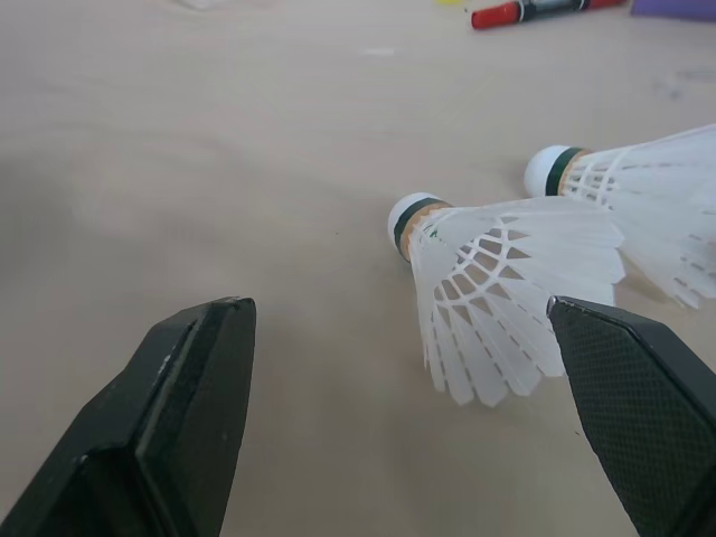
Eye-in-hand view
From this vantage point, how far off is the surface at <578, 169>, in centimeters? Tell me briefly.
The scene depth at the surface at <578, 169> is 18.6 cm.
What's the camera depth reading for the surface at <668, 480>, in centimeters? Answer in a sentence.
Looking through the camera, the surface at <668, 480> is about 6.3 cm away.
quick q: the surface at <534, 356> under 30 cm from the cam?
Yes.
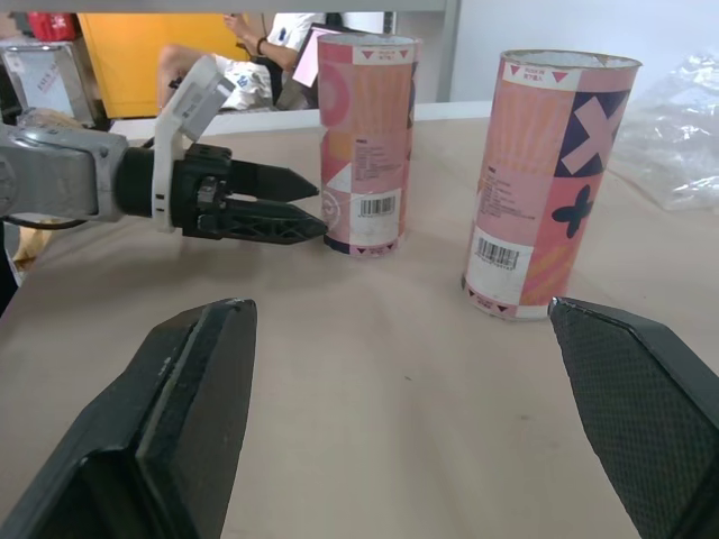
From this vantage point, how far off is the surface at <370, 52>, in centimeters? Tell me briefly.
The scene depth at the surface at <370, 52> is 25.6 cm.
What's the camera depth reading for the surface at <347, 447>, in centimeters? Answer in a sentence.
Looking through the camera, the surface at <347, 447> is about 20.0 cm away.
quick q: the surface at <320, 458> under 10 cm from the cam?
No.
